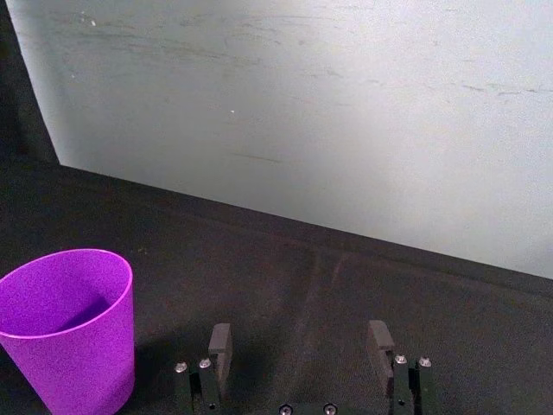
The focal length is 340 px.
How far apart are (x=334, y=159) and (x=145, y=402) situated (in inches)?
21.33

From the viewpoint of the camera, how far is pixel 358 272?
32.8cm

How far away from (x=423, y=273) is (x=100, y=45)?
2.559 ft

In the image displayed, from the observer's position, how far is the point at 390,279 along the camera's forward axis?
32.2 centimetres

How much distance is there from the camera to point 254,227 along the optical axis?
381mm

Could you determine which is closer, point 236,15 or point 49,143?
point 236,15

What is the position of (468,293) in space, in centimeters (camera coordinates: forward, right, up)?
(31.0, 17.7, -7.9)

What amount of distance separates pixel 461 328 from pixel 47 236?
40.3 cm

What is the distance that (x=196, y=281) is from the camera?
0.308 metres

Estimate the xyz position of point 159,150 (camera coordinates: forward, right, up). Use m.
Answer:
(0.800, -0.274, 0.136)

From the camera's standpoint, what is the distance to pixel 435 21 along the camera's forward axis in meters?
0.520

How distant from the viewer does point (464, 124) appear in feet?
1.872

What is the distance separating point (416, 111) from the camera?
0.586 m

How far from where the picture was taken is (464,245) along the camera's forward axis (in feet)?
2.182

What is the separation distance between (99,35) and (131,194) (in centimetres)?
49.8

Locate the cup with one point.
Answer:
(70, 324)

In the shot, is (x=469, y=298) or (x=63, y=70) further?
(x=63, y=70)
